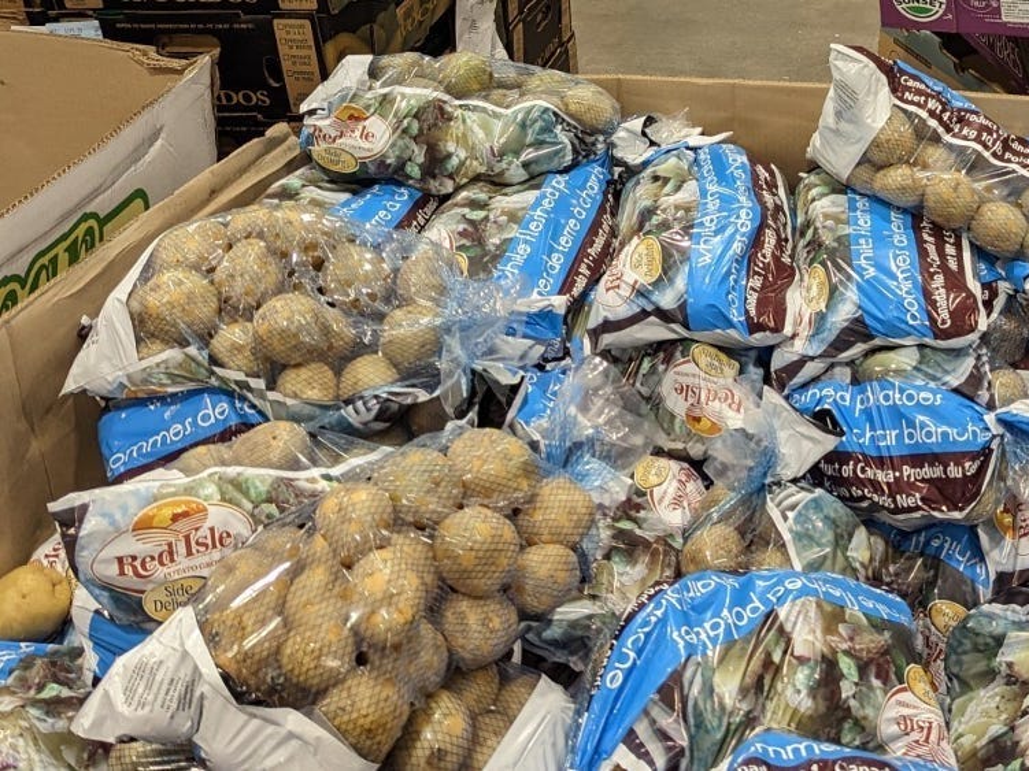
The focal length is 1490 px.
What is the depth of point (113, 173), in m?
1.620
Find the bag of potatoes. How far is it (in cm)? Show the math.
Position in the image: (295, 318)
Edge pixels: (102, 318), (500, 322)
Size in the image = √((500 − 102)² + (322 − 318)²) = 398 px
Real size ≈ 37.3 cm
Distance from the camera = focal length × real size ÷ size in the image = 1490 × 37.3 ÷ 398 = 139.6 cm
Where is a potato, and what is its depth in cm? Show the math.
Position in the image: (385, 597)
Edge pixels: (385, 548), (385, 647)
Size in the image = 647 − 548 = 99 px
Real size ≈ 7.2 cm
Distance from the camera = focal length × real size ÷ size in the image = 1490 × 7.2 ÷ 99 = 108.4 cm
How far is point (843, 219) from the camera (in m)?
1.506
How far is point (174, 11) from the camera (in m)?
1.801
